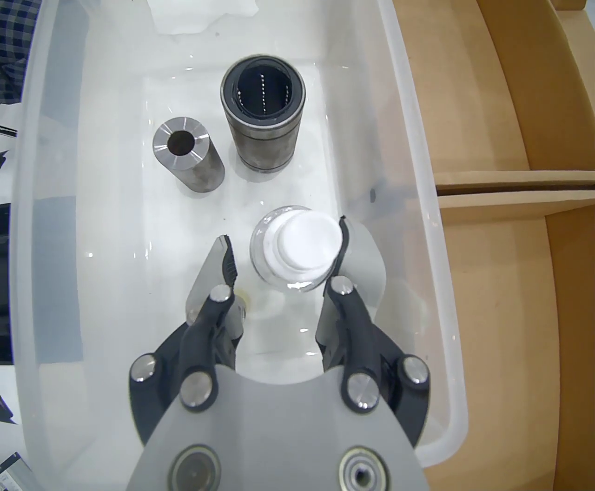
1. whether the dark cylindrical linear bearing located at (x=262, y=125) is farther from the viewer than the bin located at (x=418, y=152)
yes
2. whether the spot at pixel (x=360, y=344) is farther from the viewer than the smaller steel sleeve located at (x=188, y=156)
no
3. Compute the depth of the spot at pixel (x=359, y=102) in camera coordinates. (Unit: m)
I'd estimate 0.156 m.
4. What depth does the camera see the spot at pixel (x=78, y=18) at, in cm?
The spot at pixel (x=78, y=18) sits about 12.4 cm away.
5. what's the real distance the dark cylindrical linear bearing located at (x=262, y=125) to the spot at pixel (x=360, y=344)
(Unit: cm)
Approximately 12.4 cm.
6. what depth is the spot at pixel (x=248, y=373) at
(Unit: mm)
About 185 mm from the camera.
